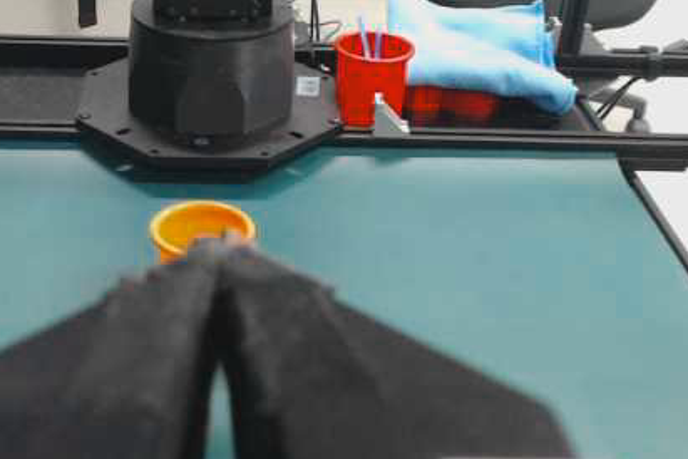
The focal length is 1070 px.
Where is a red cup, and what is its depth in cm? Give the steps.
Pixel: (372, 74)
Edges: (335, 80), (405, 80)
Span in the image = 405 - 335 = 70 px
True span ≈ 5.5 cm
Depth = focal length × true span / span in the image = 1070 × 5.5 / 70 = 84.1 cm
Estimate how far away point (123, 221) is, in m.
0.741
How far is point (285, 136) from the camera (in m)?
0.795
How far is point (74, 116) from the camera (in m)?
0.884
